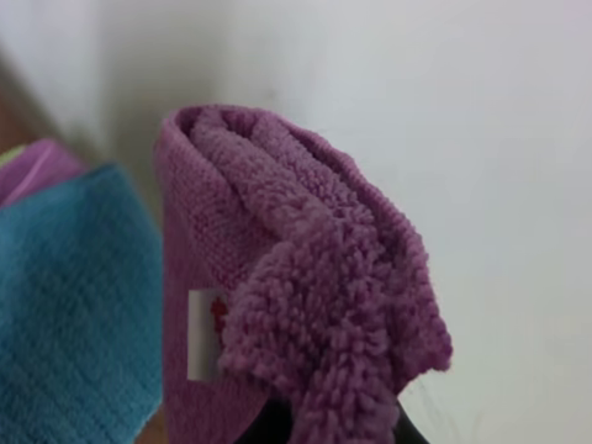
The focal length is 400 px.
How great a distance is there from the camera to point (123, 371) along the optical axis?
195mm

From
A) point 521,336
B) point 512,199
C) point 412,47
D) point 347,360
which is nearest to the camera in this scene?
point 347,360

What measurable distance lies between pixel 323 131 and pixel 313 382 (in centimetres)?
17.3

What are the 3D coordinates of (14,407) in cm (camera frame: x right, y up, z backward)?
(-11.0, -7.3, -16.6)

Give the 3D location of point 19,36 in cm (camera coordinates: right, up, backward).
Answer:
(-16.9, 11.4, -25.9)

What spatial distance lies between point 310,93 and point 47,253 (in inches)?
5.69

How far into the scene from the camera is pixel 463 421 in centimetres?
34.1

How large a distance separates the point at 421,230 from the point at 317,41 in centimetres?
12.1

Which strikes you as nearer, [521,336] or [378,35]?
[378,35]

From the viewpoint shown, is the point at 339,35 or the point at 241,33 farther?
the point at 241,33

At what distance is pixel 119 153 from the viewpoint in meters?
0.301

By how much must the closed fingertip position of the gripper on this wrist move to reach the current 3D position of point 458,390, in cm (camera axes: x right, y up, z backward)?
(12.6, -10.4, -22.2)

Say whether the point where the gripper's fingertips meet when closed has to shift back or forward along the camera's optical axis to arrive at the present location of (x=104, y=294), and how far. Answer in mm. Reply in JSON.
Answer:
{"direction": "forward", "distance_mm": 98}

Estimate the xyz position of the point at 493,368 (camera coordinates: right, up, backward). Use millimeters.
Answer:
(147, -108, -283)

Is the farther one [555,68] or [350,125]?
[350,125]

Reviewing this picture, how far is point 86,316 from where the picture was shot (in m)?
0.187

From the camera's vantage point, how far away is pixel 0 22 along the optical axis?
0.252 metres

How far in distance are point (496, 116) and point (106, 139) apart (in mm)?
251

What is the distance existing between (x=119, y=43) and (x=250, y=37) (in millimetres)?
91

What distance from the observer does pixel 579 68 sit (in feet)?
0.508

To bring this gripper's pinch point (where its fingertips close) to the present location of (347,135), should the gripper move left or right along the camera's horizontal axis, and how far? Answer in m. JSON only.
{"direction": "right", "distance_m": 0.021}

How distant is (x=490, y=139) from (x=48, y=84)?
272 mm

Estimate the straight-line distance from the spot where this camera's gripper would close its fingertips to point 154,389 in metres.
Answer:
0.143

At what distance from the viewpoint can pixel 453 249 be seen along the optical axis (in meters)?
0.235

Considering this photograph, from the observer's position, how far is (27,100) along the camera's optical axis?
0.264m

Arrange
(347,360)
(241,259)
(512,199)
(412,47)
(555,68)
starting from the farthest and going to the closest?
(512,199) → (412,47) → (555,68) → (241,259) → (347,360)

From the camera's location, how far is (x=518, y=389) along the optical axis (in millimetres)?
286
